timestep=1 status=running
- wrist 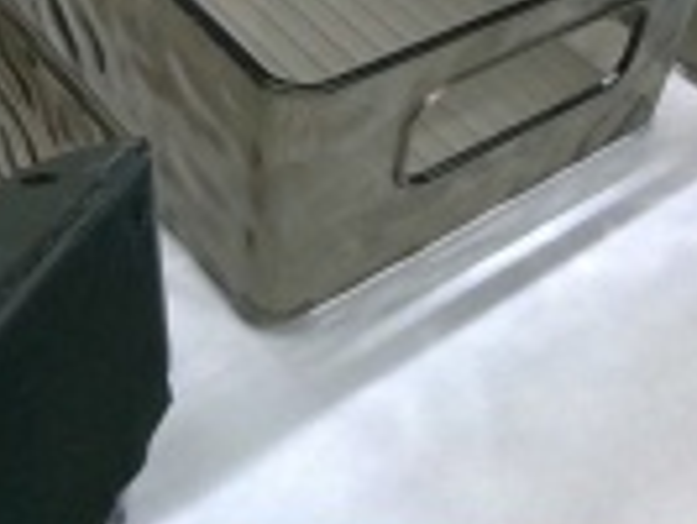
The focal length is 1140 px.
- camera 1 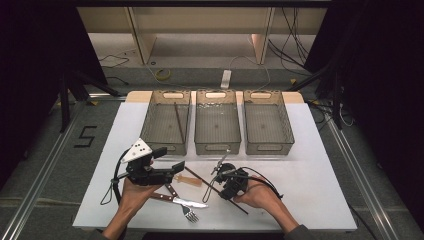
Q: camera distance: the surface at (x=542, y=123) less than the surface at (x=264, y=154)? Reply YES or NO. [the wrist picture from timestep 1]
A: NO
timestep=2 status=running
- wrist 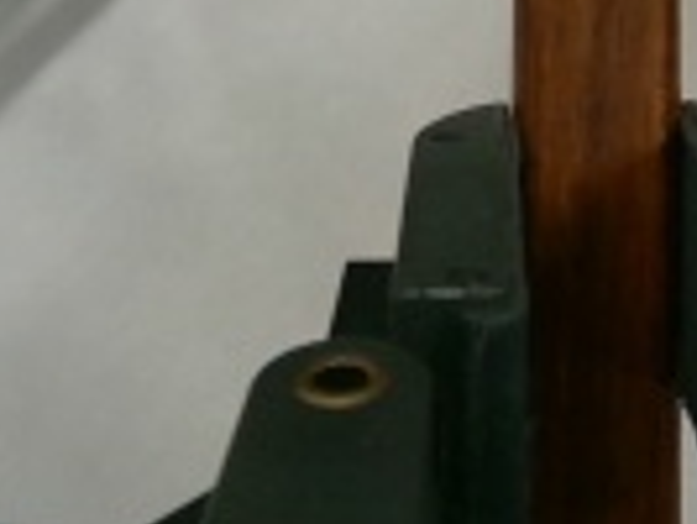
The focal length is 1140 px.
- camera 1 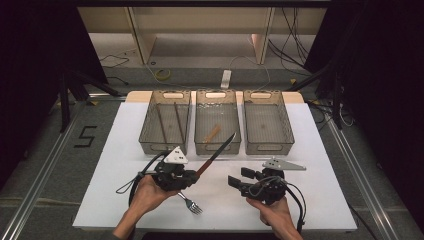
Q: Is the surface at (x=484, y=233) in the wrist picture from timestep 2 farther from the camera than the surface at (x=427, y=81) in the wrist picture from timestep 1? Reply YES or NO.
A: NO
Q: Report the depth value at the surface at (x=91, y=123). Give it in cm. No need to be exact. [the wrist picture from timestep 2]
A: 21
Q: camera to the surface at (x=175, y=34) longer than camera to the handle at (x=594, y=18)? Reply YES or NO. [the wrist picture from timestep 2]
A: YES
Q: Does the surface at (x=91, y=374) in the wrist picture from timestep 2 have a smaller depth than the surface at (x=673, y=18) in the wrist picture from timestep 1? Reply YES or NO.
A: YES
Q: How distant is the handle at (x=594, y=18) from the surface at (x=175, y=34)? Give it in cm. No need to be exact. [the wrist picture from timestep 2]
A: 14
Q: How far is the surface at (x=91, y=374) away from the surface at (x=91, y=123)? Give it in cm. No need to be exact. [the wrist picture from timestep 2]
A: 4
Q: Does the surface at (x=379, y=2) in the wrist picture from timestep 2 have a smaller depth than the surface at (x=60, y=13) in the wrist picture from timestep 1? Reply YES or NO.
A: YES
